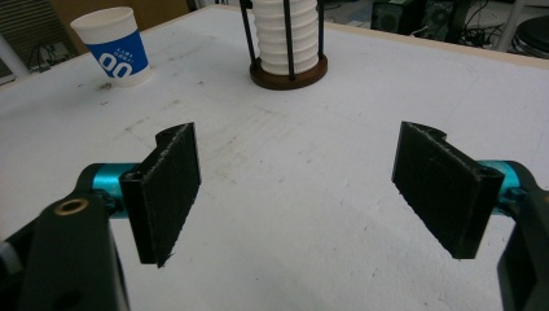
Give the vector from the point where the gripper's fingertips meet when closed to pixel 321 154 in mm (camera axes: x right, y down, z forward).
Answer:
(35, -7, 150)

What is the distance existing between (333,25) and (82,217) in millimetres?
523

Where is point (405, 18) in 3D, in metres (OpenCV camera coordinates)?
(0.690, -0.714, 1.466)

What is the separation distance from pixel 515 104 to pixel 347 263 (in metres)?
0.249

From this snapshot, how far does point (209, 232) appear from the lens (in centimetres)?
21.5

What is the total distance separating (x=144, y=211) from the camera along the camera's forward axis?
7.1cm

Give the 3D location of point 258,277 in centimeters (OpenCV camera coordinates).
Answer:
(-1.0, 8.1, 18.5)

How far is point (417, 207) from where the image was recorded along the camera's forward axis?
0.095 meters

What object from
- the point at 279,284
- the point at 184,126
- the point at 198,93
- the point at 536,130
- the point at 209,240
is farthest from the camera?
the point at 198,93

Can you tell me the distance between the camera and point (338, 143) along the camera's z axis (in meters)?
0.270

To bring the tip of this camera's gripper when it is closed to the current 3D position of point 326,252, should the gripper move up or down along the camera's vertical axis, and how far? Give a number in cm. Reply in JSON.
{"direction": "down", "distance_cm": 6.0}

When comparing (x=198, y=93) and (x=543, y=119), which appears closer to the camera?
(x=543, y=119)

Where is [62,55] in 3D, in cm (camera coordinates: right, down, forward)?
(-149.5, -70.6, 197.3)

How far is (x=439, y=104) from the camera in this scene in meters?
0.296

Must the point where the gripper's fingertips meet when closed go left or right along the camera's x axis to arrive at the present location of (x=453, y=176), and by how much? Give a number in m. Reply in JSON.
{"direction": "right", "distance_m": 0.041}

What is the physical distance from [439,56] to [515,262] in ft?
1.238

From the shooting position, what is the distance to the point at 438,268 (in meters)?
0.175

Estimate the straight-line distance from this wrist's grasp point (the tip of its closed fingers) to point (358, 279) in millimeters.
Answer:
106

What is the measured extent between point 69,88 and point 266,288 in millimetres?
450

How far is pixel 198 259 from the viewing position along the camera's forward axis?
0.199m

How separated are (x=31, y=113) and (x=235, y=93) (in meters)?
0.294

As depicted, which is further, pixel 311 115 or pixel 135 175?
pixel 311 115

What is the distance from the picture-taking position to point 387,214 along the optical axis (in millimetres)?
207

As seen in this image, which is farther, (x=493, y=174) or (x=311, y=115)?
(x=311, y=115)

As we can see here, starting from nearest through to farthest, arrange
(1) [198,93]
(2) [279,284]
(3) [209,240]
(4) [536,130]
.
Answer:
1. (2) [279,284]
2. (3) [209,240]
3. (4) [536,130]
4. (1) [198,93]

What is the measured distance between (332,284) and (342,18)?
2.505m

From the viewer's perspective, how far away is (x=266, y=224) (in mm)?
214
